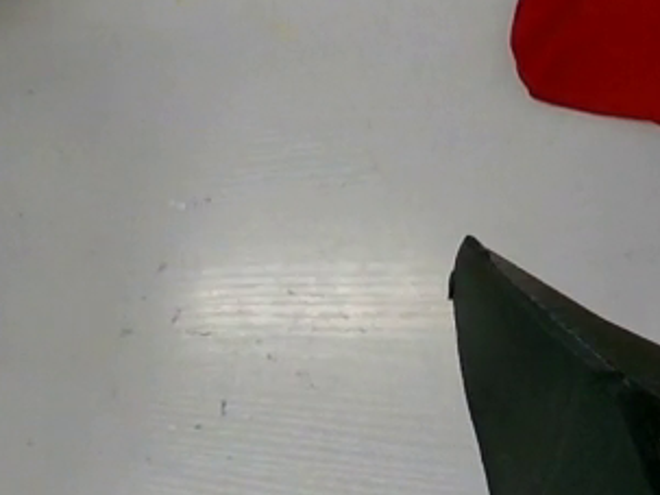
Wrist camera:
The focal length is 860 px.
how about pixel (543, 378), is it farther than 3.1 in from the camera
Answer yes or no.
yes
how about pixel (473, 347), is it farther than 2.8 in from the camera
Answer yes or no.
yes
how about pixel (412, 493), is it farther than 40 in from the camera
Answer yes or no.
no
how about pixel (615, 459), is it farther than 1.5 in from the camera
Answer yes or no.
yes
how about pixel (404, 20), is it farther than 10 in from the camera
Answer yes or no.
yes
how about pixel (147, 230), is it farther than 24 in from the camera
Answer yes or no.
no
